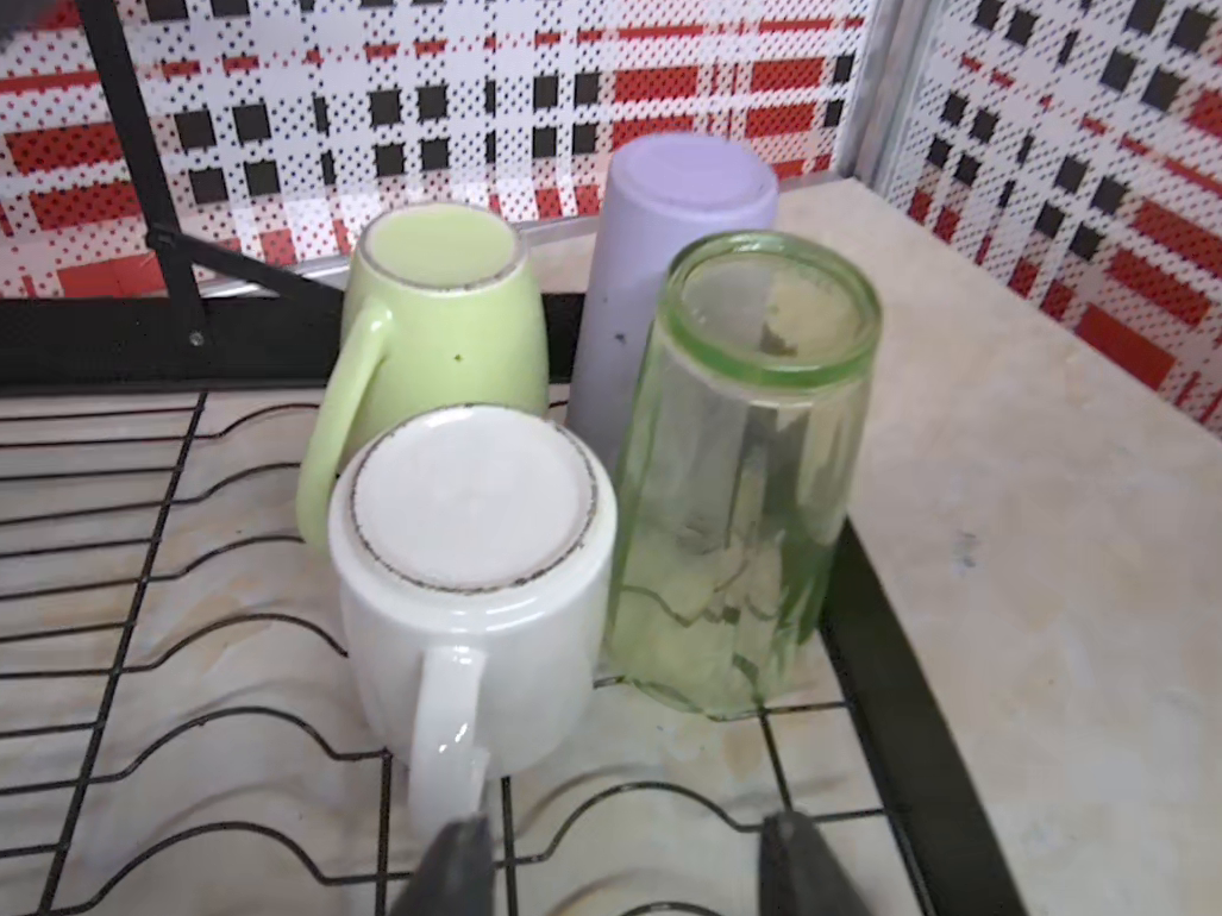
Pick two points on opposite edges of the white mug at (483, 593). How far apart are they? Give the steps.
Real size: about 10.9 cm
Opposite edges: (451, 408), (514, 772)
Size in the image = sqrt((514 - 451)^2 + (772 - 408)^2) = 369 px
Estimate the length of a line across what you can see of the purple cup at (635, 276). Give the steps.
Real size: about 10.4 cm
Opposite edges: (571, 375), (725, 141)
Size in the image = sqrt((725 - 571)^2 + (375 - 141)^2) = 280 px
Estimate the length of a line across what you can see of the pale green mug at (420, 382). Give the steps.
Real size: about 7.7 cm
Opposite edges: (336, 362), (546, 413)
Size in the image = sqrt((546 - 336)^2 + (413 - 362)^2) = 216 px
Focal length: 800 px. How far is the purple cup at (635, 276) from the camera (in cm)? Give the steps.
Distance from the camera = focal length * real size / size in the image = 800 * 10.4 / 280 = 29.7 cm
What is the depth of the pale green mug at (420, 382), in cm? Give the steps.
Distance from the camera = focal length * real size / size in the image = 800 * 7.7 / 216 = 28.5 cm
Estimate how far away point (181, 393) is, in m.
0.371
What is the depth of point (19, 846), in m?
0.238
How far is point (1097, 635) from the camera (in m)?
0.353
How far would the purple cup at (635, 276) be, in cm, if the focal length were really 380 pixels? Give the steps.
Distance from the camera = focal length * real size / size in the image = 380 * 10.4 / 280 = 14.1 cm
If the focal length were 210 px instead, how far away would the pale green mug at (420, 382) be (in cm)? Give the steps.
Distance from the camera = focal length * real size / size in the image = 210 * 7.7 / 216 = 7.5 cm
